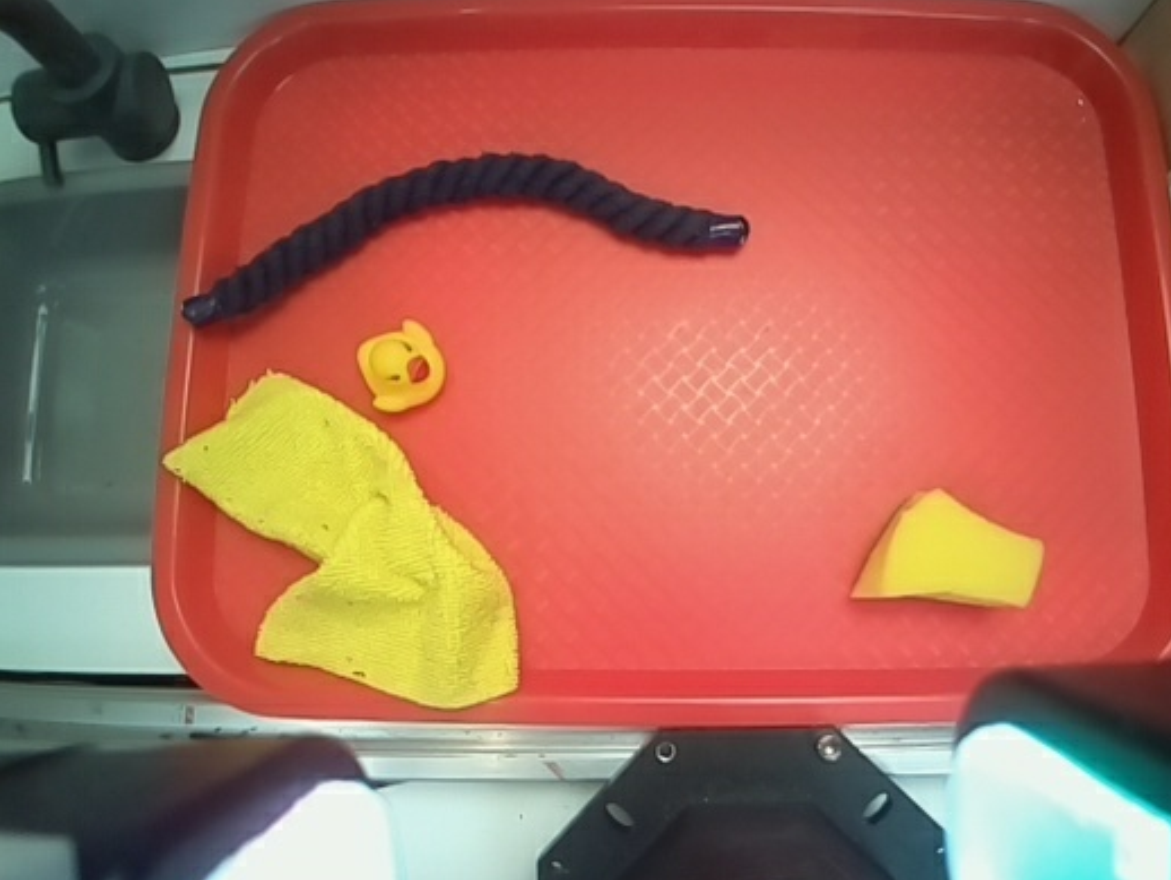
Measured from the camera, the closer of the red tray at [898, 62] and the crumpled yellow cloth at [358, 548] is the crumpled yellow cloth.
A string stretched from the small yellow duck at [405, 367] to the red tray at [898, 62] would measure 10 in.
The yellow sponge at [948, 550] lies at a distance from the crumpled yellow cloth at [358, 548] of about 9 in.
